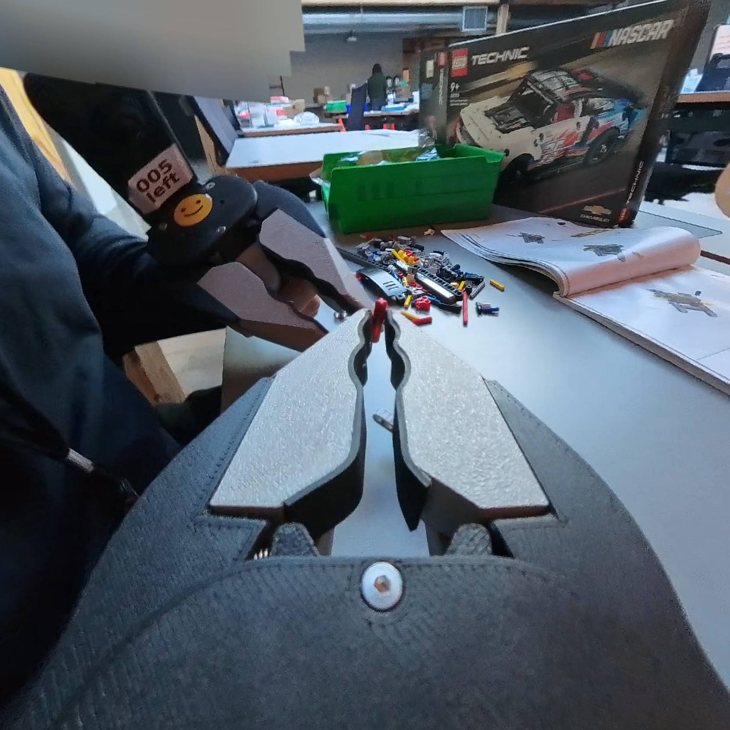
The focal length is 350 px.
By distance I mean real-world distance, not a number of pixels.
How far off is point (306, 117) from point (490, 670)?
3.978 m

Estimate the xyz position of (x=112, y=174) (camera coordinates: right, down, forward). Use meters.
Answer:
(-0.130, -0.100, 0.182)

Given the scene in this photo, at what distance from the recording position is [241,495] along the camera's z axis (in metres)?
0.068

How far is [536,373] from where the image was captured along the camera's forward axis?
0.882 feet

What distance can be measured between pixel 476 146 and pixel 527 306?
49.0cm

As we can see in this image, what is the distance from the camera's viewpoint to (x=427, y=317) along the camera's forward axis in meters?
0.349

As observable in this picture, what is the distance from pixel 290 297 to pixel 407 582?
219 millimetres

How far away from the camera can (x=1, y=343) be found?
0.599ft

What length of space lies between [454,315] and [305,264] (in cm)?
19.9

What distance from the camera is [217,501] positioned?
0.222ft

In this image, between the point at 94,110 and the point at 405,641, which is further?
the point at 94,110

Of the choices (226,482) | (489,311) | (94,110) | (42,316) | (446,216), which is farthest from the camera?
(446,216)

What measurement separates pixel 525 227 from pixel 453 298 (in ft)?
0.981

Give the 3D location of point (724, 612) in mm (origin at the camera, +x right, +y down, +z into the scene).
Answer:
(150, 102, 144)

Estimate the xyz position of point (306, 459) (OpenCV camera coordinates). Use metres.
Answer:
(-0.012, 0.019, 0.075)

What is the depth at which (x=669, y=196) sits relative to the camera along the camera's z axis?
6.421 ft

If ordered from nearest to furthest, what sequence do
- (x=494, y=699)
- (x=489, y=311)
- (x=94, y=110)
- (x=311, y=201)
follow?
(x=494, y=699)
(x=94, y=110)
(x=489, y=311)
(x=311, y=201)

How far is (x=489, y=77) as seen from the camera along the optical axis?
580mm

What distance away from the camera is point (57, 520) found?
7.33 inches

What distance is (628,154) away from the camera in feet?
1.508

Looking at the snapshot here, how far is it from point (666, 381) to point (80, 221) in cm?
49.3

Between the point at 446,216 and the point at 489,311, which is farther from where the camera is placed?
the point at 446,216

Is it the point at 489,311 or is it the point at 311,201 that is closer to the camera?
the point at 489,311
